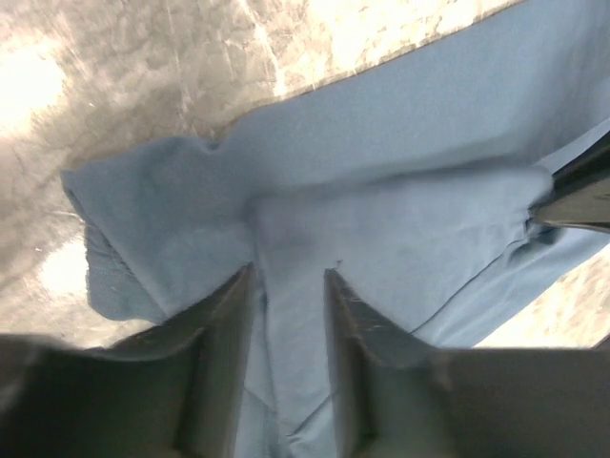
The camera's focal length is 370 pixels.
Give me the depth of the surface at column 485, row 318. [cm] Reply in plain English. The depth of the surface at column 485, row 318 is 31.5 cm.
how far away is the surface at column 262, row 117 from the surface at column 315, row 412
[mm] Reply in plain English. The 3D distance between the surface at column 315, row 412 and the surface at column 262, row 117 comes to 195 mm.
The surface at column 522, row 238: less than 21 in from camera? yes
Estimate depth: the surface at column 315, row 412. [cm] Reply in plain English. The surface at column 315, row 412 sits 25.4 cm from the camera.
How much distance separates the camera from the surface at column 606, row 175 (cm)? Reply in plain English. From the lens, the surface at column 606, row 175 is about 20.6 cm away.
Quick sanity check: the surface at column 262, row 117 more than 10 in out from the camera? no
